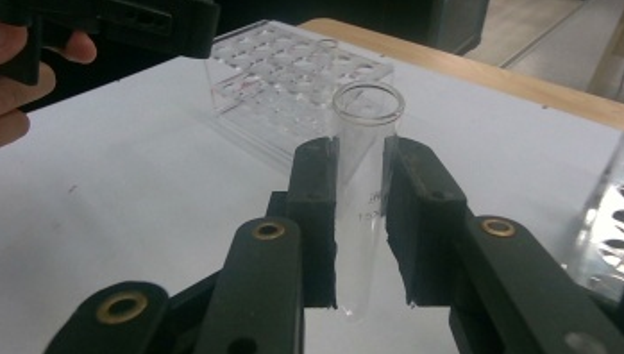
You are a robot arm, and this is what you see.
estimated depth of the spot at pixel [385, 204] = 9.4cm
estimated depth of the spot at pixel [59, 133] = 38.0cm
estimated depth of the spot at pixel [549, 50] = 206.7cm
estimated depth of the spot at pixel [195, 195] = 30.8cm
